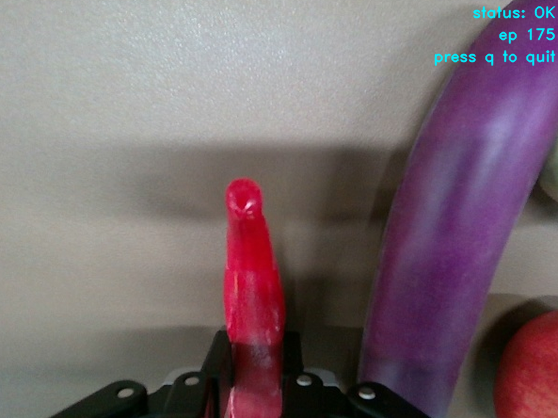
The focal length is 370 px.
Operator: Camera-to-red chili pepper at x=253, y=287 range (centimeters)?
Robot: Roughly 13.0 centimeters
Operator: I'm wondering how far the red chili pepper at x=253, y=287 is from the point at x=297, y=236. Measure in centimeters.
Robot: Roughly 3.0 centimeters
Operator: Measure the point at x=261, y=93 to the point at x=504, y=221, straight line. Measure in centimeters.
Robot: Roughly 9.3 centimeters
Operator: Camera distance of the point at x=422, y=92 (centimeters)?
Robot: Roughly 13.7 centimeters
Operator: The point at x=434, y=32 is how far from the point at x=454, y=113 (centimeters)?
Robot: Roughly 4.0 centimeters
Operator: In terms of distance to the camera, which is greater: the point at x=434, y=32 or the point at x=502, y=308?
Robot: The point at x=502, y=308
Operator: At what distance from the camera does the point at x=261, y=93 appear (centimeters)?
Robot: Roughly 13.5 centimeters
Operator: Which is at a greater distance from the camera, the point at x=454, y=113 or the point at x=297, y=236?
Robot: The point at x=297, y=236
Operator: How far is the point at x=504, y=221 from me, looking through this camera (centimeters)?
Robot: Roughly 11.4 centimeters
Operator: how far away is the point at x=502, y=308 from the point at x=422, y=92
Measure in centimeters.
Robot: Roughly 10.5 centimeters
